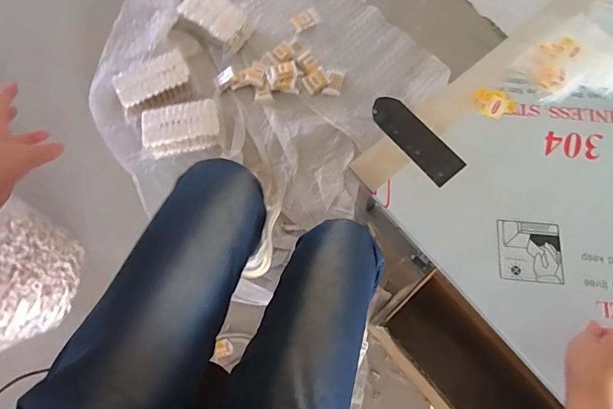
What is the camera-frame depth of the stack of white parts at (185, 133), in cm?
111.6
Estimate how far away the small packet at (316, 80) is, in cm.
119.0
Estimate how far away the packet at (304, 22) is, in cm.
125.2
